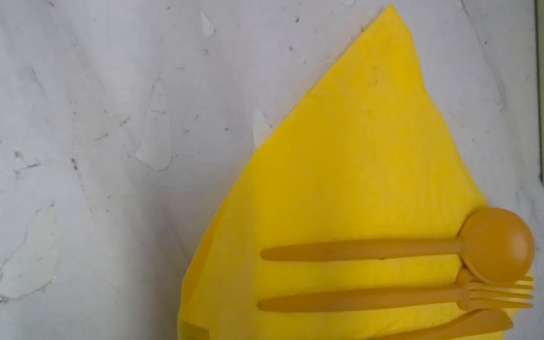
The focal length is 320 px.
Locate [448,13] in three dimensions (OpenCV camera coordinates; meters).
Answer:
(0.101, -0.086, 0.221)

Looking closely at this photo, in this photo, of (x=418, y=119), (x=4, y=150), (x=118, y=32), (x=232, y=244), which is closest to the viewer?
(x=4, y=150)

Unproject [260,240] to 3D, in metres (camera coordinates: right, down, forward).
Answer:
(-0.006, 0.027, 0.136)

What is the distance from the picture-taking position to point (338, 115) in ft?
0.529

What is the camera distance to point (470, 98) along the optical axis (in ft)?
0.756

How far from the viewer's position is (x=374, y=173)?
174 mm

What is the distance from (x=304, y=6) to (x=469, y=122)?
13.4 cm

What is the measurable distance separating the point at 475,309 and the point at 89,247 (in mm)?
221

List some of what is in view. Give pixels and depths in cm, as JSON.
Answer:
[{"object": "paper napkin", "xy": [351, 171], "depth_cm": 16.5}]

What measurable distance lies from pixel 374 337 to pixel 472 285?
0.077 meters

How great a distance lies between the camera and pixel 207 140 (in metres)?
0.125

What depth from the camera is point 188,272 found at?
4.63 inches

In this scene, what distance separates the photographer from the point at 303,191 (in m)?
0.148

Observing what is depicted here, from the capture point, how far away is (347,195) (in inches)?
6.40

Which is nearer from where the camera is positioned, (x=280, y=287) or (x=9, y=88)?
(x=9, y=88)

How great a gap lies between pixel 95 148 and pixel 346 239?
117 millimetres

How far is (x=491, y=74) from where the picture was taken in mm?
245

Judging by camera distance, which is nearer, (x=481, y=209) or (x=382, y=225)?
(x=382, y=225)
